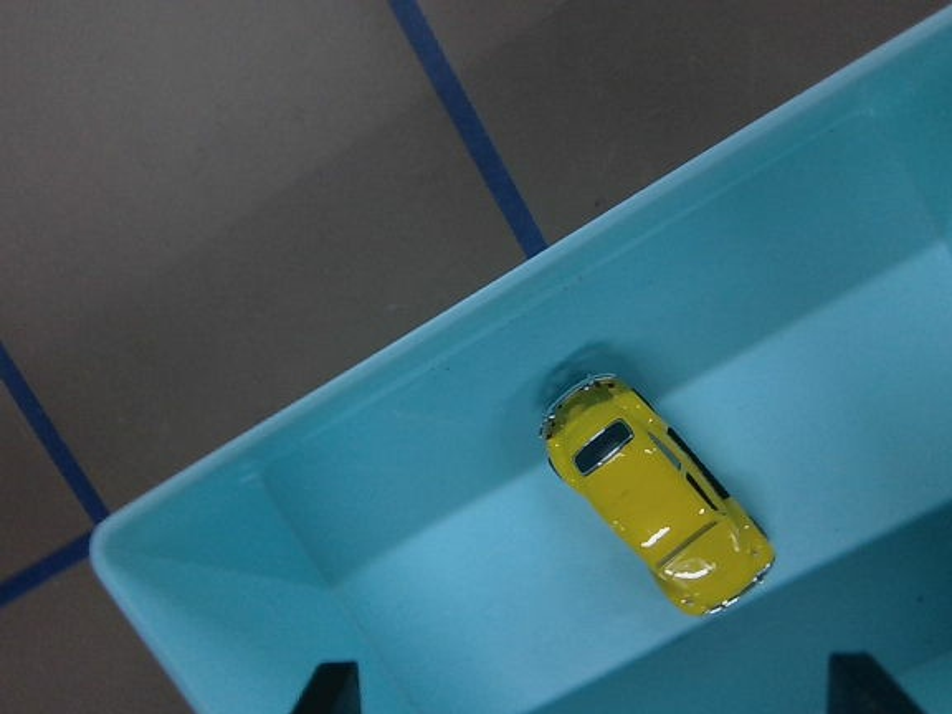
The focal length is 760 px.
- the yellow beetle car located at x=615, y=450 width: 0.04 m
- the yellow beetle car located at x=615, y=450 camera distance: 0.28 m
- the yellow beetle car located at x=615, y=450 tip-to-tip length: 0.10 m
